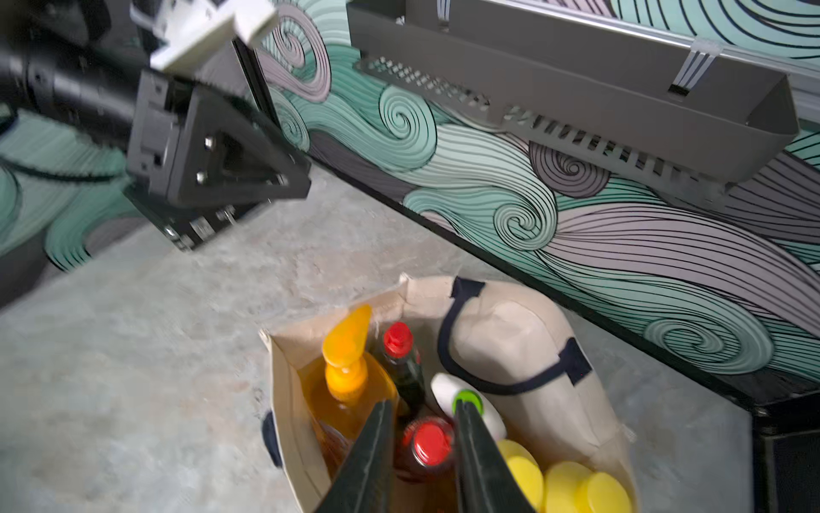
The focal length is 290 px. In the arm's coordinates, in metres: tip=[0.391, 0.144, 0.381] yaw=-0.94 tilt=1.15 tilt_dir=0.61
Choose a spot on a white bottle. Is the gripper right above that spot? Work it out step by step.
White bottle: pixel (448, 389)
Where the gripper would land: (400, 486)
Offset right in the picture ≈ 0.042 m
Offset up in the picture ≈ 0.065 m
Picture right, in the arm's axes = (cos(yaw), sin(yaw)) = (cos(-0.94), sin(-0.94)) = (0.590, -0.808)
Picture up, in the arm's axes = (-sin(yaw), cos(yaw)) = (0.808, 0.590)
Move = offset right × picture right + offset up × picture up = 0.042 × (0.590, -0.808) + 0.065 × (0.808, 0.590) = (0.077, 0.004) m
New position = tip + move = (0.391, 0.144) + (0.077, 0.004) = (0.468, 0.148) m
Distance to move = √(0.077² + 0.004²) = 0.077 m
Lined up (within 0.02 m)? 0.077 ≥ 0.02, so no
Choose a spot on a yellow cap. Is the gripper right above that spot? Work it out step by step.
Yellow cap: pixel (343, 348)
Where the gripper would land: (400, 486)
Offset right in the picture ≈ -0.054 m
Offset up in the picture ≈ 0.069 m
Picture right, in the arm's axes = (cos(yaw), sin(yaw)) = (cos(-0.94), sin(-0.94)) = (0.590, -0.808)
Picture up, in the arm's axes = (-sin(yaw), cos(yaw)) = (0.808, 0.590)
Move = offset right × picture right + offset up × picture up = -0.054 × (0.590, -0.808) + 0.069 × (0.808, 0.590) = (0.024, 0.084) m
New position = tip + move = (0.391, 0.144) + (0.024, 0.084) = (0.415, 0.228) m
Distance to move = √(0.024² + 0.084²) = 0.087 m
Lined up (within 0.02 m)? 0.087 ≥ 0.02, so no
